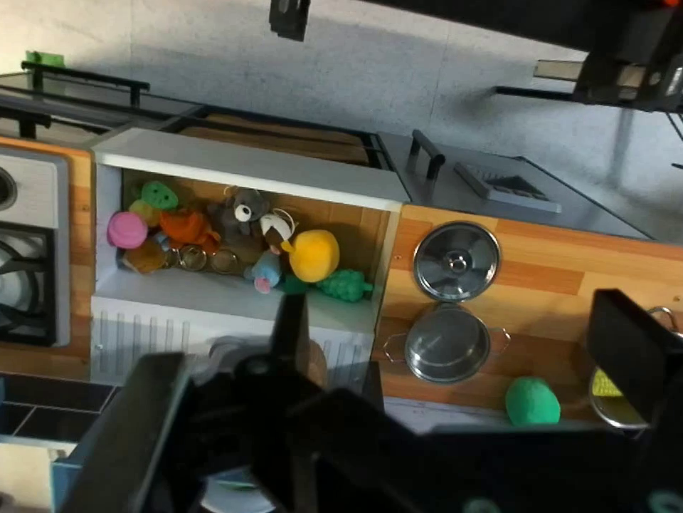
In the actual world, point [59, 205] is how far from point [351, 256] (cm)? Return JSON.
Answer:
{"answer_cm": 33.9}
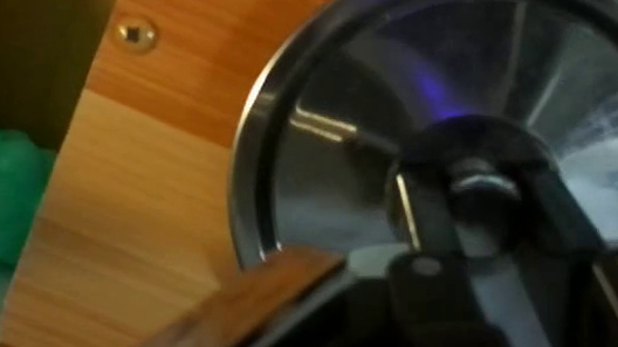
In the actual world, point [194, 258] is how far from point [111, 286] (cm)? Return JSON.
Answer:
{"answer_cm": 2.0}
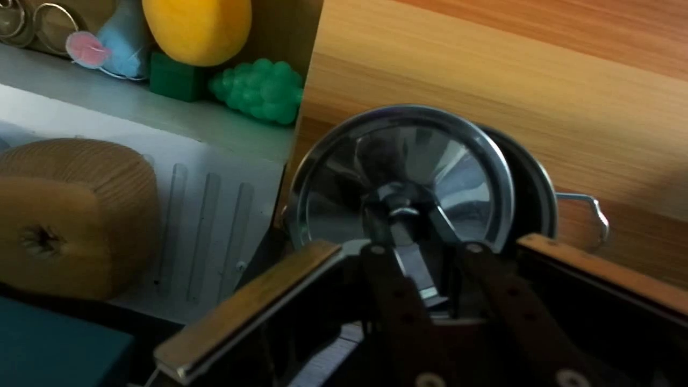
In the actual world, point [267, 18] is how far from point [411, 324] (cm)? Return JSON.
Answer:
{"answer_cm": 25.4}
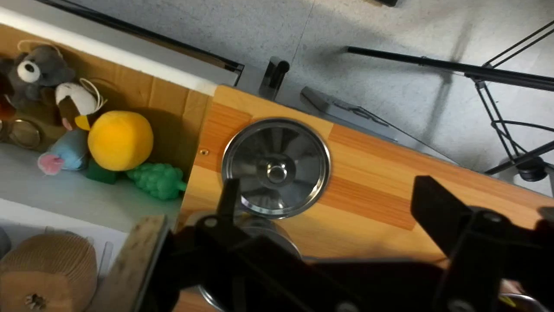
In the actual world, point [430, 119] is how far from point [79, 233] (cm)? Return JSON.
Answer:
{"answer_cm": 90.4}
